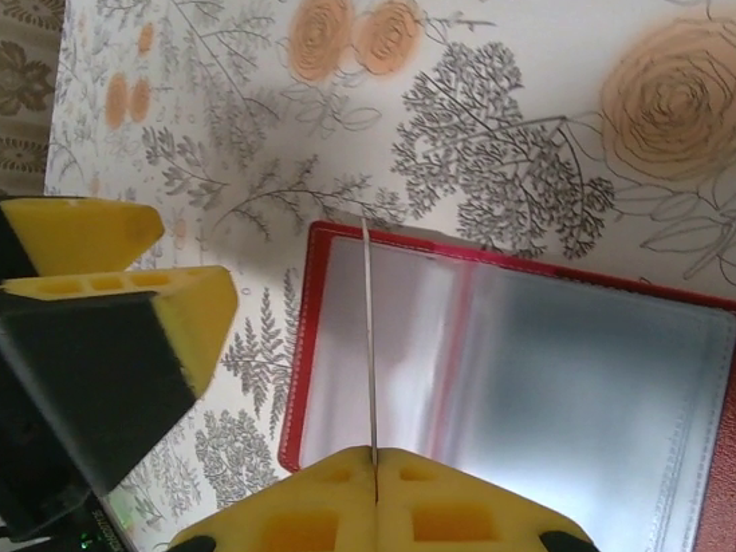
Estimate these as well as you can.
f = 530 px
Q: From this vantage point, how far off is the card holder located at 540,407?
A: 15.0 centimeters
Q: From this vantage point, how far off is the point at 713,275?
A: 12.2 centimeters
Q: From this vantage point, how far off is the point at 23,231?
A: 21.7 centimeters
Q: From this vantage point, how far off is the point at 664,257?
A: 12.9 centimeters
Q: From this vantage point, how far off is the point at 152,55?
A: 32.8 centimeters
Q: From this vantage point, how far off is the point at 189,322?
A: 14.6 centimeters
